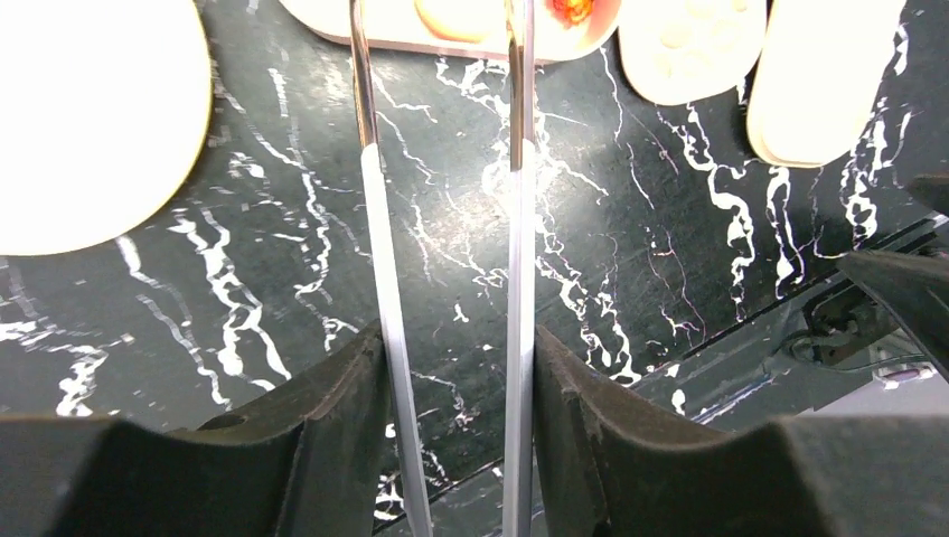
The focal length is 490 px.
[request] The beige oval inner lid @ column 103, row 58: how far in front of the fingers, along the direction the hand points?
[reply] About 17.1 centimeters along the axis.
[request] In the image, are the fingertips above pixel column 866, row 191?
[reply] No.
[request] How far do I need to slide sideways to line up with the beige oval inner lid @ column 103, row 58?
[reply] Roughly 19.2 centimeters left.
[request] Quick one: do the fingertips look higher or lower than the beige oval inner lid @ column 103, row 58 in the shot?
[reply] The fingertips are lower in the shot.
